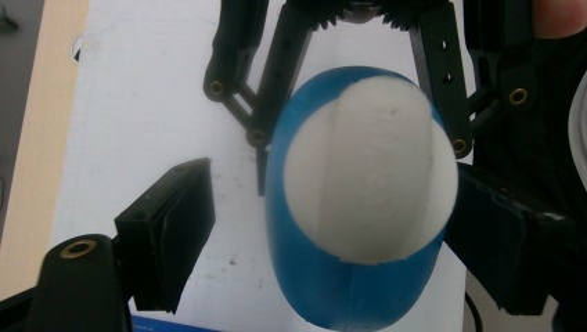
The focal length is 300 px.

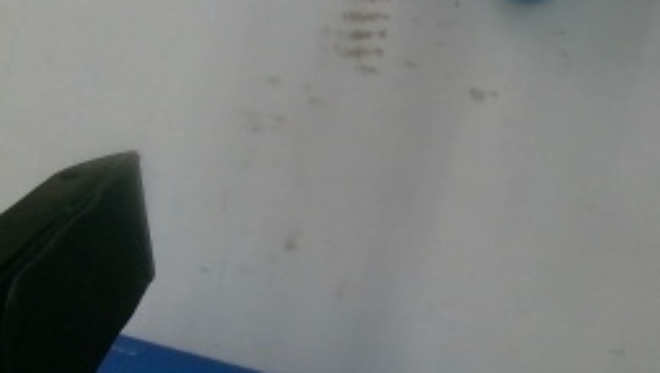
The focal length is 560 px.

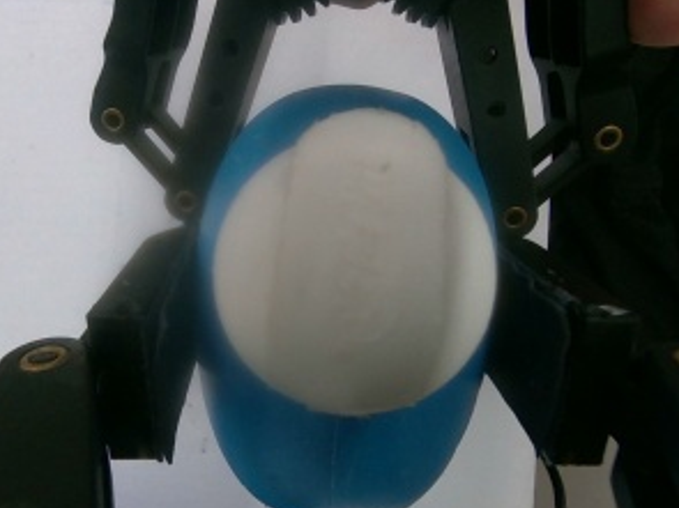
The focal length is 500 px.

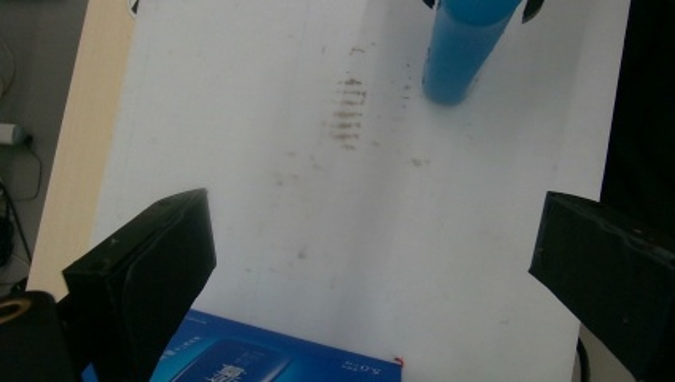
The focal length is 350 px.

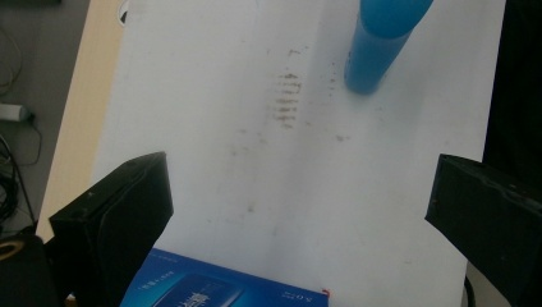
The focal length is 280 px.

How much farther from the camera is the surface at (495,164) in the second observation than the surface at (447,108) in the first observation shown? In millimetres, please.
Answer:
223 mm
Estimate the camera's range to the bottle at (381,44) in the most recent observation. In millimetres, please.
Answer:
221 mm
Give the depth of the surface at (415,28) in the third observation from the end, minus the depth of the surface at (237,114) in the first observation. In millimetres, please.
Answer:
243 mm
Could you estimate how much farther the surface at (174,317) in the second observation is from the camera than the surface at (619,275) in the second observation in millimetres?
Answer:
53 mm
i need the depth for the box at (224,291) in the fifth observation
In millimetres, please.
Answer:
287 mm
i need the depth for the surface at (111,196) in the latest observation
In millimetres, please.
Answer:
65 mm
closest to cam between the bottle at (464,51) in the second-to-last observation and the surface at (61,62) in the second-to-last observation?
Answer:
the bottle at (464,51) in the second-to-last observation
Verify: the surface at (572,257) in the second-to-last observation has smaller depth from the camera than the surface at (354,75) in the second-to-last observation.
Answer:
yes
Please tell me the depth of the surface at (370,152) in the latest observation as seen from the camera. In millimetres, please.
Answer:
335 mm
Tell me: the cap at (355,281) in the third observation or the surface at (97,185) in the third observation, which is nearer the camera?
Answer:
the cap at (355,281) in the third observation
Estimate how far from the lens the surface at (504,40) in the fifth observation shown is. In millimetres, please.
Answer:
398 mm
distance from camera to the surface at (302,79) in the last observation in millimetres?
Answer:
359 mm
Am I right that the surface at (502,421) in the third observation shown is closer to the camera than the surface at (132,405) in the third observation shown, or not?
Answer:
no
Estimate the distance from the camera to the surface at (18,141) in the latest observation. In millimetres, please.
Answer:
1286 mm
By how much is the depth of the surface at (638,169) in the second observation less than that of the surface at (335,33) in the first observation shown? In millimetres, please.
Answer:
54 mm
